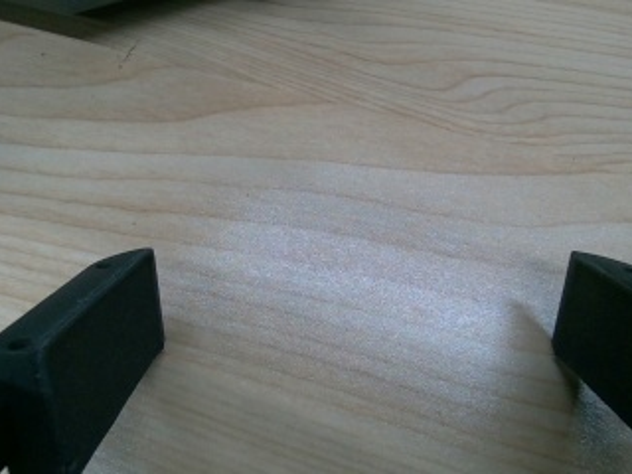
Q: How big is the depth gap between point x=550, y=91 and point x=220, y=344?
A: ~27 millimetres
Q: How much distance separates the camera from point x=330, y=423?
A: ~68 millimetres
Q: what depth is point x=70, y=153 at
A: ~93 millimetres
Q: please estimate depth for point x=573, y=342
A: ~63 millimetres
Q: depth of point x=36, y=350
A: ~42 millimetres
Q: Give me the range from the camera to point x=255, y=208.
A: ~87 millimetres
